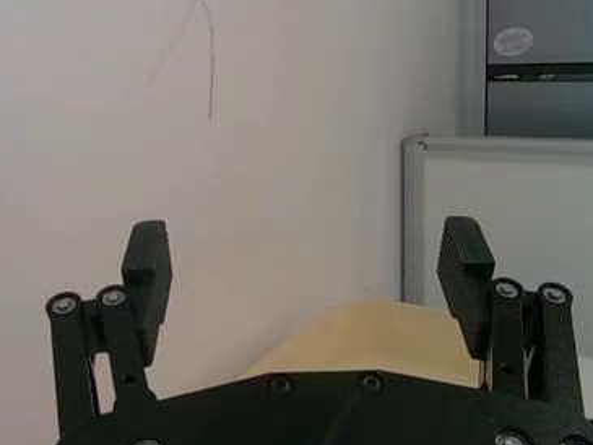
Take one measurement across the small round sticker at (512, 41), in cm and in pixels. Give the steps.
True size ≈ 6.8 cm
Edge pixels: (492, 45), (534, 38)
Size in the image = √((534 - 492)² + (45 - 38)²) = 43 px
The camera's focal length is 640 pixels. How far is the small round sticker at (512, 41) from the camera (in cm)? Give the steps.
Distance = focal length × true size / size in the image = 640 × 6.8 / 43 = 101.2 cm
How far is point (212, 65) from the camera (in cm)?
58.5
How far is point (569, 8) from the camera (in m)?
1.034
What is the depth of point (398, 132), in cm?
93.9
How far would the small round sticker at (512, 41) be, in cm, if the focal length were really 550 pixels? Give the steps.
Distance = focal length × true size / size in the image = 550 × 6.8 / 43 = 87.0 cm
